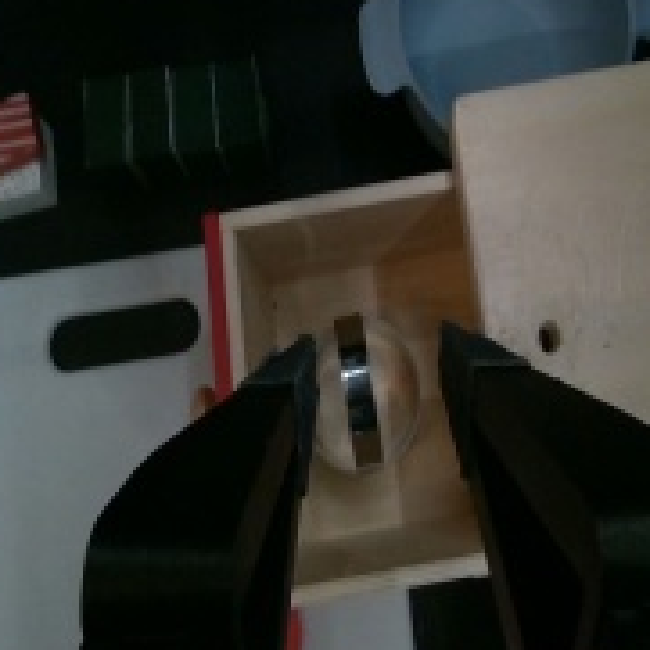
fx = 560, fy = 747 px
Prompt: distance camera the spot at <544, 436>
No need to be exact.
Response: The depth is 9 cm.

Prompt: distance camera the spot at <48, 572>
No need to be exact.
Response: The depth is 30 cm.

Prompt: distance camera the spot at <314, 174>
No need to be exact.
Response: The depth is 32 cm.

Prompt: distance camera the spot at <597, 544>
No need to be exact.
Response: The depth is 7 cm.

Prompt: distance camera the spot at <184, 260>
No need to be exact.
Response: The depth is 32 cm.

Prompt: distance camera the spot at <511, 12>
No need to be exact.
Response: The depth is 32 cm.

